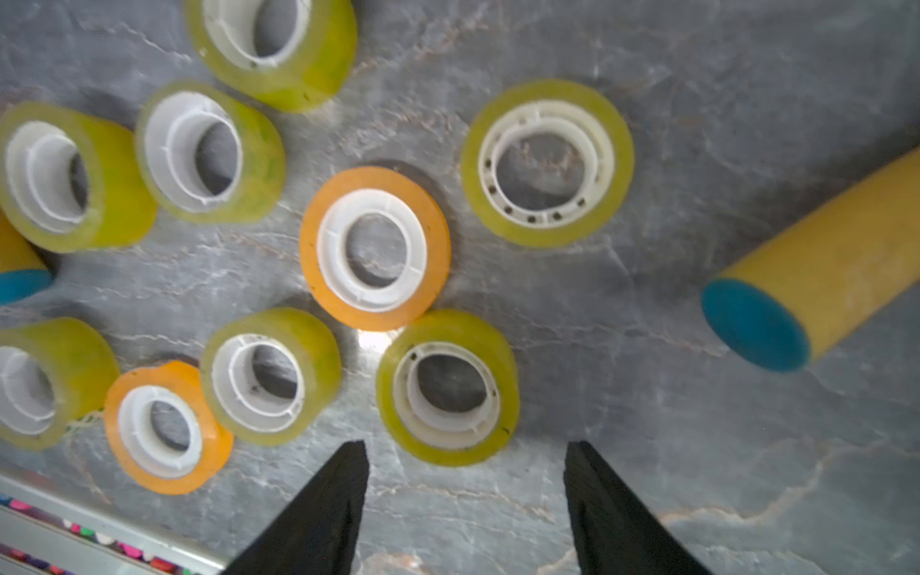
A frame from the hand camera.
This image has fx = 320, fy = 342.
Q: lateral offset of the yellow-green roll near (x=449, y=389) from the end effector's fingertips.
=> left: 0.006 m
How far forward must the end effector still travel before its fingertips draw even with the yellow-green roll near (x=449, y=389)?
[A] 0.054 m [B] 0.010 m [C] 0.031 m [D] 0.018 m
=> [C]
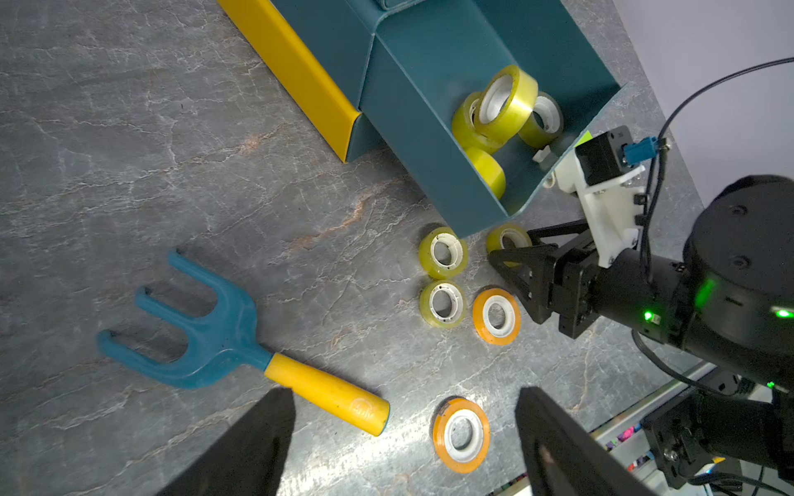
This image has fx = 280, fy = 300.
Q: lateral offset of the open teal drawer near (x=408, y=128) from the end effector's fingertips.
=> right: 0.006 m
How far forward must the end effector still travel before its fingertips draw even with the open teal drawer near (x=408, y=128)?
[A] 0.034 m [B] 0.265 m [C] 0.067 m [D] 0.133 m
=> [D]
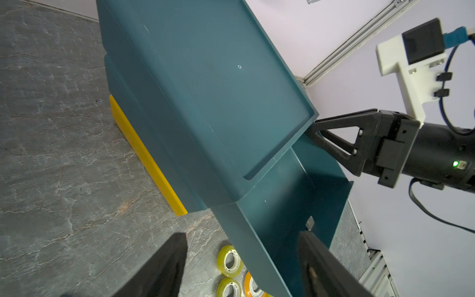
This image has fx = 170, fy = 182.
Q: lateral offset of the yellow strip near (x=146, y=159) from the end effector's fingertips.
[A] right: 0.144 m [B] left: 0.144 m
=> [B]
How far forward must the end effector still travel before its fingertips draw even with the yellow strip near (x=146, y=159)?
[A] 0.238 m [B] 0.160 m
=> [B]
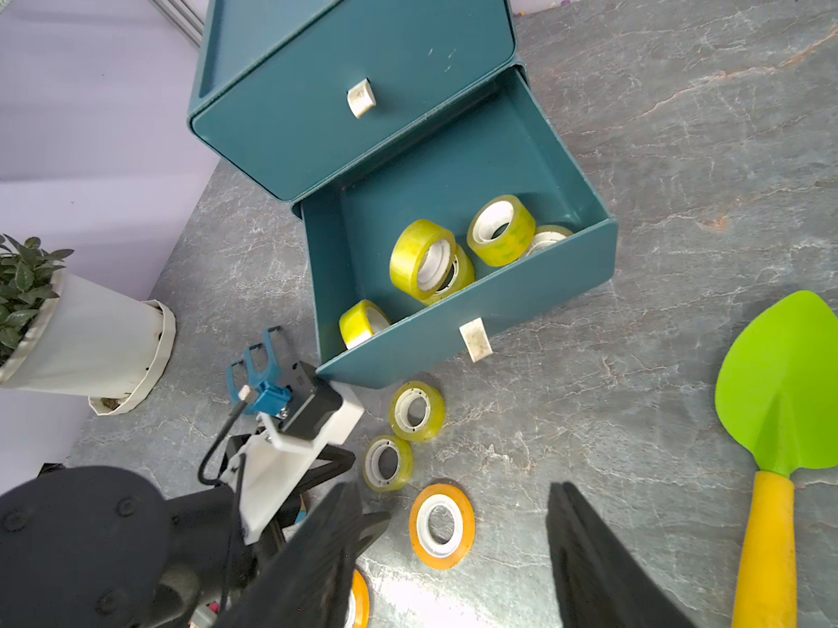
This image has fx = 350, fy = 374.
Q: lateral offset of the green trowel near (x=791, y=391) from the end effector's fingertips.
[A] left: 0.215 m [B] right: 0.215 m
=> [B]
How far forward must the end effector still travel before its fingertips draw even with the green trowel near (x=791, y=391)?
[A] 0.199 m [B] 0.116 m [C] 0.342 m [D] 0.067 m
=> [B]
